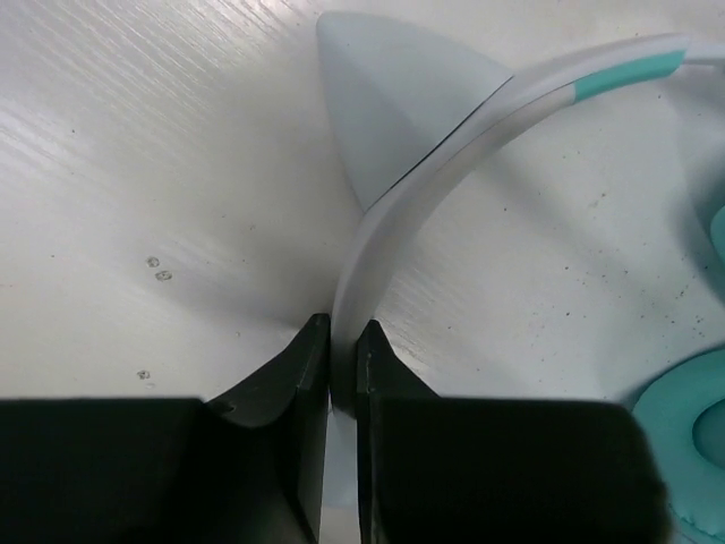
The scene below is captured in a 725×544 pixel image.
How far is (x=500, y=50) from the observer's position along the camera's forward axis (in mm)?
121

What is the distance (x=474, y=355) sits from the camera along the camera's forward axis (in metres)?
0.163

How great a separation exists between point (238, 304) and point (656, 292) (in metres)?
0.149

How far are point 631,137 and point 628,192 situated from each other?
18 mm

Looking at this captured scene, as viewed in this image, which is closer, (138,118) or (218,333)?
(138,118)

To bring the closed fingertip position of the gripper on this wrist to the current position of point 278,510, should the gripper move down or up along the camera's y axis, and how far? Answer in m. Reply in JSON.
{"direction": "down", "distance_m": 0.019}

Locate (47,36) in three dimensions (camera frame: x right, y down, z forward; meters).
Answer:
(-0.076, -0.058, 0.106)

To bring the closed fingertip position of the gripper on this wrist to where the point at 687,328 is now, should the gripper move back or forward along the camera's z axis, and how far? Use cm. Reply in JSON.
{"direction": "forward", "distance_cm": 2.2}

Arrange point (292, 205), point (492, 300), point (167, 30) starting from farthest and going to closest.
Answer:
point (492, 300)
point (292, 205)
point (167, 30)

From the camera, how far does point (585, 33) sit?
12.2 centimetres

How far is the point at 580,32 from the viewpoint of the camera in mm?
121

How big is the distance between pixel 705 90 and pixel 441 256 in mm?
93

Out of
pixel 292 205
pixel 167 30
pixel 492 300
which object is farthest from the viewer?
pixel 492 300

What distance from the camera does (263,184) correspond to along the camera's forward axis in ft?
0.419

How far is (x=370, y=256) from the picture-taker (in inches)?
5.11

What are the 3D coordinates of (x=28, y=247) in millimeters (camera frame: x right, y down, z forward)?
(-96, -8, 127)

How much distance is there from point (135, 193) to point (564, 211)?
13.1 centimetres

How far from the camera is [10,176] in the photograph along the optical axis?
118 mm

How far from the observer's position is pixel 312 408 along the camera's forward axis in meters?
0.099

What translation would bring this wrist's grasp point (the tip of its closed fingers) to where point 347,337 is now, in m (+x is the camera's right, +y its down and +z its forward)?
(0.001, 0.002, -0.015)

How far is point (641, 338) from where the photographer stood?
0.170m

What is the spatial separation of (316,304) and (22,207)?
88 mm

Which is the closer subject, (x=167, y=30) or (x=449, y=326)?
(x=167, y=30)

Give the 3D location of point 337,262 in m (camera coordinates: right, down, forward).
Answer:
(-0.008, -0.004, 0.141)

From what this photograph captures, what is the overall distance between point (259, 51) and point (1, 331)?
0.116 metres

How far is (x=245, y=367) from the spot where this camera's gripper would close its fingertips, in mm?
38
